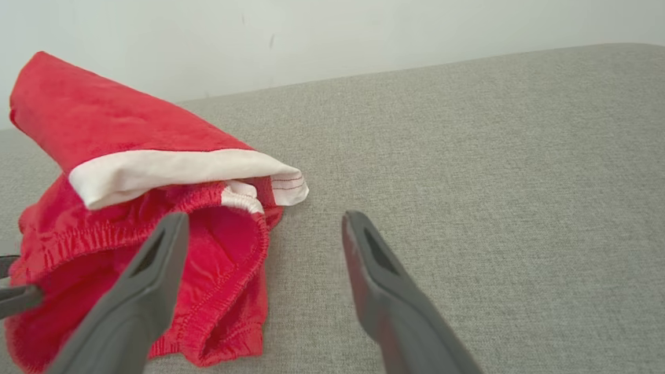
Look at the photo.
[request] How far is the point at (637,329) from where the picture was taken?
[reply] 18.9 centimeters
